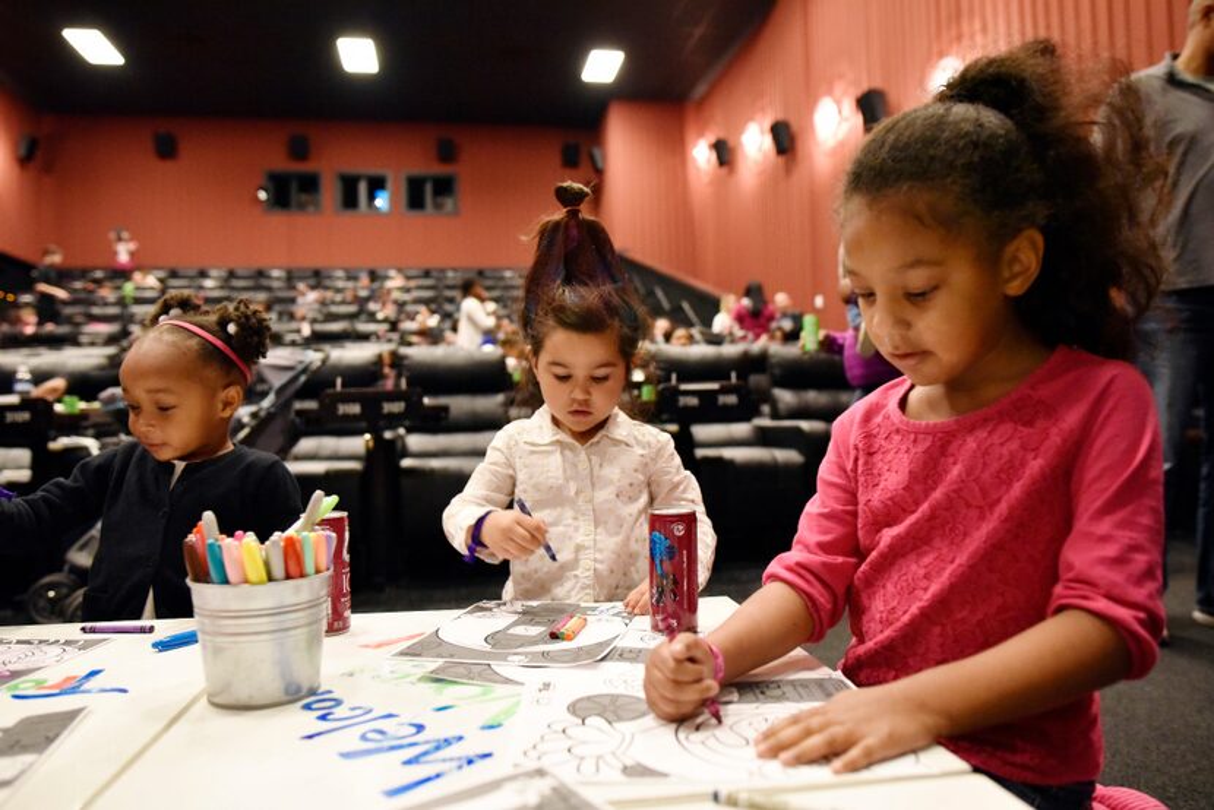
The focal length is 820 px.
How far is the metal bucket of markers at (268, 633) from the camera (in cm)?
69.3
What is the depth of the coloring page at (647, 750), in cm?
61.9
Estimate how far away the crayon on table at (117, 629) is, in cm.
94.8
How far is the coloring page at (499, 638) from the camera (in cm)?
89.1
